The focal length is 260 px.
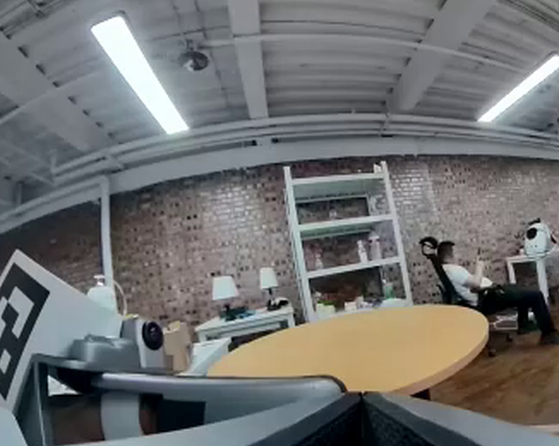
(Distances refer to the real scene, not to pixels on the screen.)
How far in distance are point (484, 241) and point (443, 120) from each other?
1.745m

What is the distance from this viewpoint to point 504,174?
3023 millimetres

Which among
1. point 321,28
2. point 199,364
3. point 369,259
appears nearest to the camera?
point 199,364

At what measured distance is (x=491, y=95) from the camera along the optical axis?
257.9cm

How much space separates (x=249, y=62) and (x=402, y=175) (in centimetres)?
220.8

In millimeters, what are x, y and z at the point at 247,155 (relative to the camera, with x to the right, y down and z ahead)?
(-390, -805, 3192)

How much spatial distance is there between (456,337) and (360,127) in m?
2.745

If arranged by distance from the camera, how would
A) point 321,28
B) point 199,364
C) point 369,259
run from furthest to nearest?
point 369,259
point 321,28
point 199,364

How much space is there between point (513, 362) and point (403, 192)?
2319mm

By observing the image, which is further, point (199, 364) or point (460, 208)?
point (460, 208)

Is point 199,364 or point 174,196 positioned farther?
point 174,196

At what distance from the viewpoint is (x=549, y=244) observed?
6.739 ft

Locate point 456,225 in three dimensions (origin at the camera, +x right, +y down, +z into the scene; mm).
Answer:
(2309, -35, 2875)

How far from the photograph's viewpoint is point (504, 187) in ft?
9.740

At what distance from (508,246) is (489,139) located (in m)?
1.695

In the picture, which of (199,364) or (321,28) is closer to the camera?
(199,364)

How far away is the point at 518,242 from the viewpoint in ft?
9.034

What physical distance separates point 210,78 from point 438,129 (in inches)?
104.63

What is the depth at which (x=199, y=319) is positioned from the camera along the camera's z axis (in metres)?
2.810

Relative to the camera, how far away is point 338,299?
7.551ft

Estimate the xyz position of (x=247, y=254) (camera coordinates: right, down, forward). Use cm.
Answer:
(-35.8, 34.7, 294.1)

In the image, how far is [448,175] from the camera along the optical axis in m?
3.049

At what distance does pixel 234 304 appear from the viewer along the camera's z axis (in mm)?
2825
